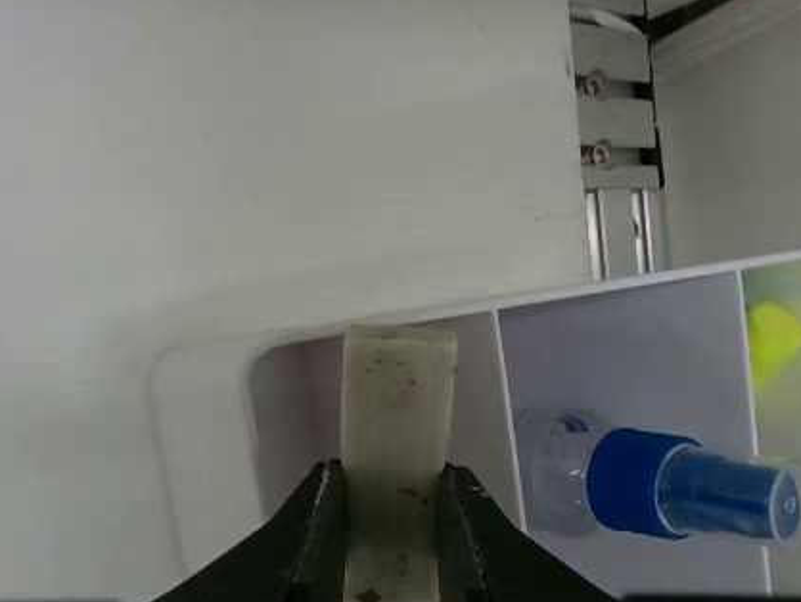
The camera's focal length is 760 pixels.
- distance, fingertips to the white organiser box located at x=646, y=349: 3 in
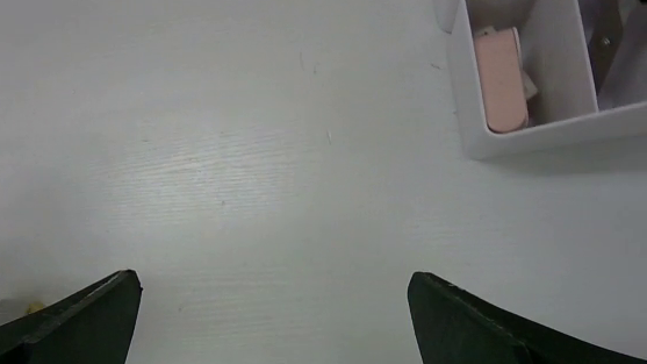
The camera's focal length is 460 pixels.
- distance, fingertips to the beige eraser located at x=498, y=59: 8 in
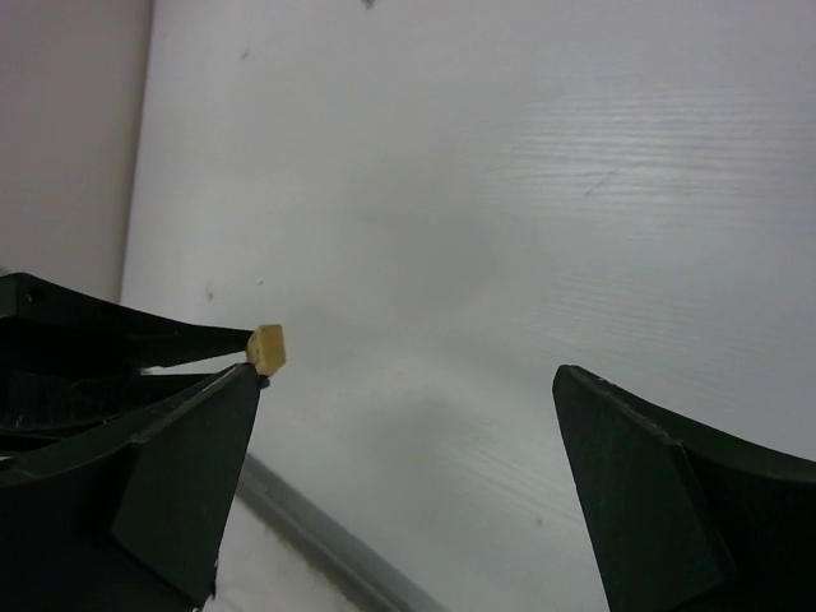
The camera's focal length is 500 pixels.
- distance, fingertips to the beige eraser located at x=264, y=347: 5 in
